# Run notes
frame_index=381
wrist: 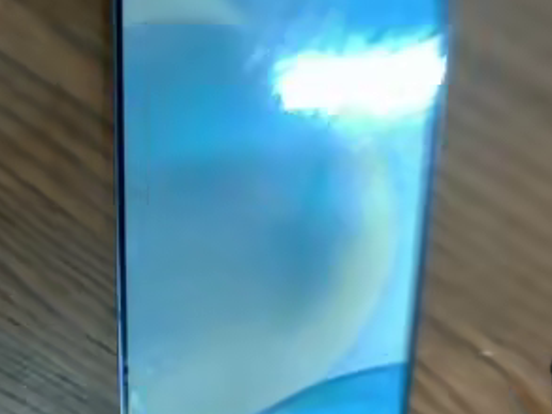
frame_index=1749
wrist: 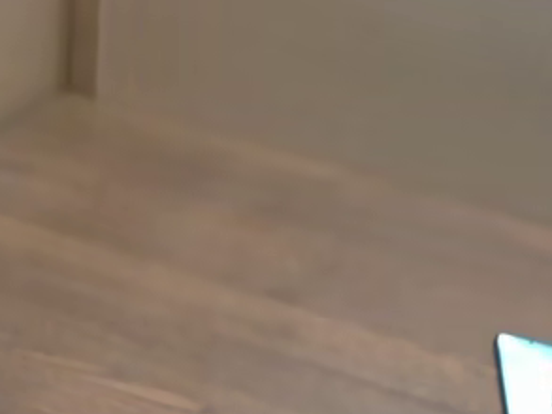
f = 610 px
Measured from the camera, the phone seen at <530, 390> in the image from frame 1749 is 62 centimeters away.
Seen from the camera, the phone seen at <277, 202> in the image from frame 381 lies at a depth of 15 centimeters.
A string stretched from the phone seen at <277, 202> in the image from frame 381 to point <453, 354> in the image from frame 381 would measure 7 centimeters.
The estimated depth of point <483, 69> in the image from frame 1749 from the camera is 87 centimeters.
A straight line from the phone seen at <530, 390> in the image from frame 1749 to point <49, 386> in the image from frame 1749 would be 46 centimeters long.
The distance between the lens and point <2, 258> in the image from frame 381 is 15 centimeters.
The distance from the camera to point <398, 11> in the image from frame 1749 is 86 centimeters.
